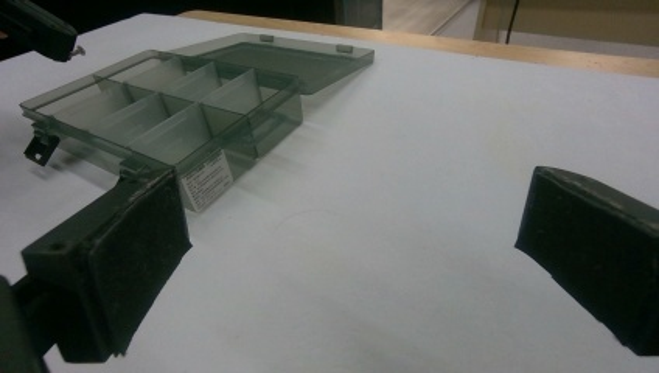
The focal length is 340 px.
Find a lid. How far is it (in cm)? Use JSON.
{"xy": [319, 62], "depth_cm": 39.2}
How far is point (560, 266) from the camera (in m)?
0.076
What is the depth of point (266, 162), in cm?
26.3
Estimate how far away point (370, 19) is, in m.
2.045
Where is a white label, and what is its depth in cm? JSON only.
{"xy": [207, 181], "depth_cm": 22.0}
